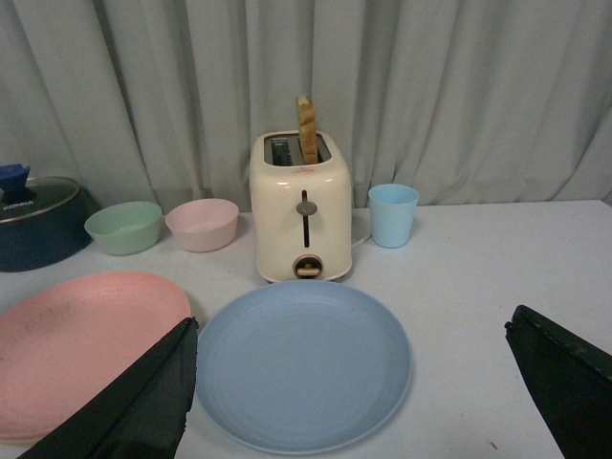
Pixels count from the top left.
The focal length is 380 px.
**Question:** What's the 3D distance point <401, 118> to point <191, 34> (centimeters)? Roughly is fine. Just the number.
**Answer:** 34

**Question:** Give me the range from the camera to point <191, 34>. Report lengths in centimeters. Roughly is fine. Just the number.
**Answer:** 53

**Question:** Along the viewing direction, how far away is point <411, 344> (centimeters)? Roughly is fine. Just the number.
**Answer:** 43

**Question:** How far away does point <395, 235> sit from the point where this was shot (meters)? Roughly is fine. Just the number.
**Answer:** 0.59

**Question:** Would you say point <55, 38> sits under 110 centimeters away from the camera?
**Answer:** yes

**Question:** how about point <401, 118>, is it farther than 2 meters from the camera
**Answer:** no

